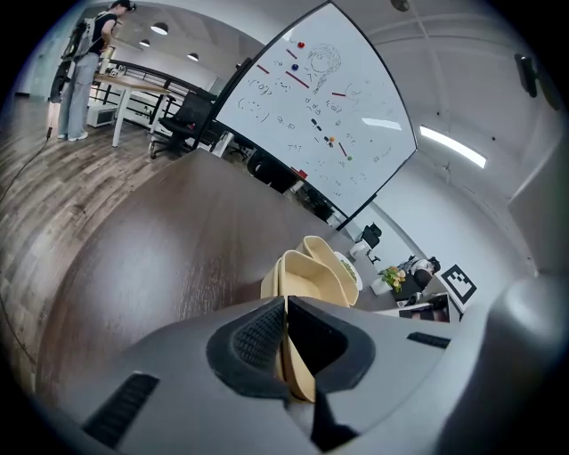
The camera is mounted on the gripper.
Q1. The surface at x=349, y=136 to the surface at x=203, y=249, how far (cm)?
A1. 90.6 cm

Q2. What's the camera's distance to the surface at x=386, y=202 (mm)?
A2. 2904 mm

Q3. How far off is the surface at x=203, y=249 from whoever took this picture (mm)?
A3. 162 mm

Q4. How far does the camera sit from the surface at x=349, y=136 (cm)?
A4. 66.4 cm

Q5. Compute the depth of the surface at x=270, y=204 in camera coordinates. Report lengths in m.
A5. 0.410 m

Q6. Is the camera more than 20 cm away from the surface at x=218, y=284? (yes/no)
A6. no

